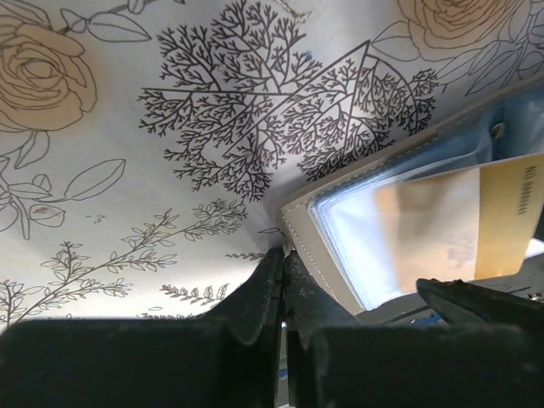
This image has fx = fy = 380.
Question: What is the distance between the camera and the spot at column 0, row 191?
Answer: That's 10.1 centimetres.

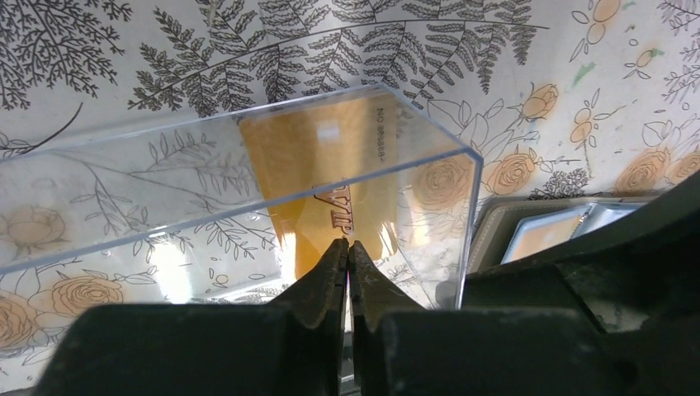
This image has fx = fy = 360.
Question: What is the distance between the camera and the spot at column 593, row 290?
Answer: That's 10.8 centimetres.

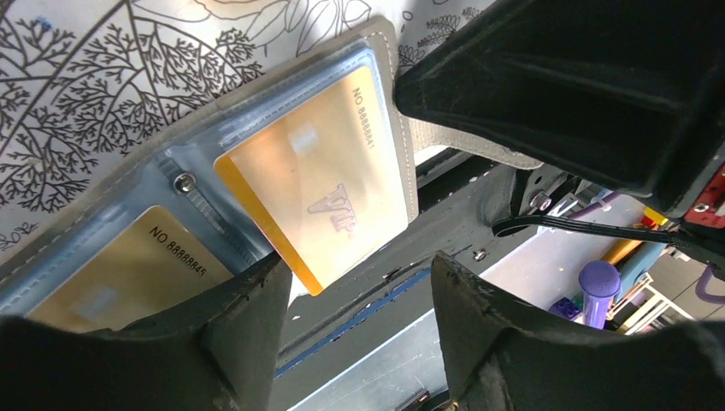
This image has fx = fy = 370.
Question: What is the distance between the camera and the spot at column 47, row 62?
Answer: That's 7.8 centimetres.

